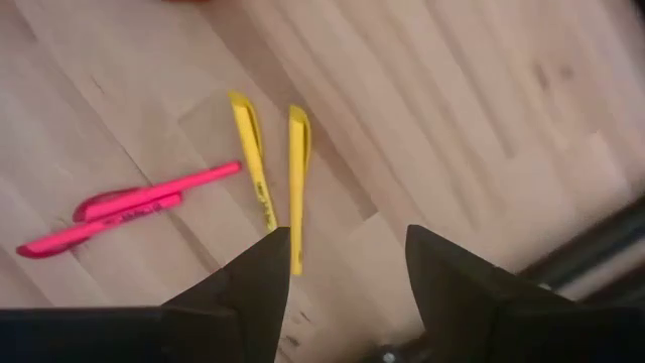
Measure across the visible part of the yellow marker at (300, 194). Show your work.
True span ~ 13.4 cm
Edges: (300, 109), (300, 273)
Apparent span = 273 - 109 = 164 px
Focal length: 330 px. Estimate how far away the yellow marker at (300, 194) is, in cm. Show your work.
Distance = focal length * true span / apparent span = 330 * 13.4 / 164 = 27.0 cm
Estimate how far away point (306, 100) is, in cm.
25.3
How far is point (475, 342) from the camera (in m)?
0.067
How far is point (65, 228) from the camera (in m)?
0.265
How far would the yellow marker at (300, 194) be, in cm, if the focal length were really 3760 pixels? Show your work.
Distance = focal length * true span / apparent span = 3760 * 13.4 / 164 = 307.2 cm
